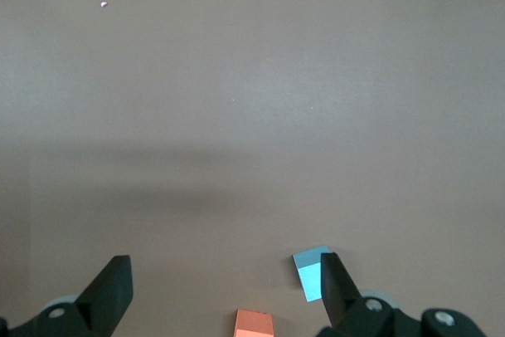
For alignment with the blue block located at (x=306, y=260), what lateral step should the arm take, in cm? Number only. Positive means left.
-11.3
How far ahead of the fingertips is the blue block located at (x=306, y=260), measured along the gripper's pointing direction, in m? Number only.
0.357
